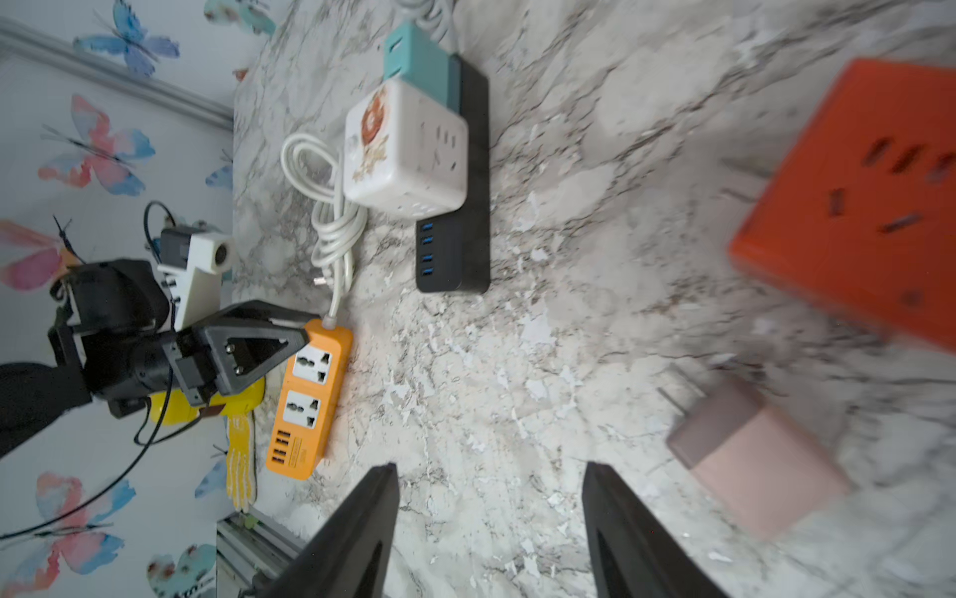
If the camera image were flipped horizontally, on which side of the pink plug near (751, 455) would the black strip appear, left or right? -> right
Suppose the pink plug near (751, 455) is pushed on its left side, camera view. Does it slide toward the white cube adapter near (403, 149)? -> no
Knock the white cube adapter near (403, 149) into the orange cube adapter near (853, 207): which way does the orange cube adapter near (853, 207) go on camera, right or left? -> right
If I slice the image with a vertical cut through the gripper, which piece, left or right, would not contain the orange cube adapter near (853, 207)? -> left
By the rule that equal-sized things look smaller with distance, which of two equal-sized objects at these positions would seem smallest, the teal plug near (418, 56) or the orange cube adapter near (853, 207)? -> the teal plug
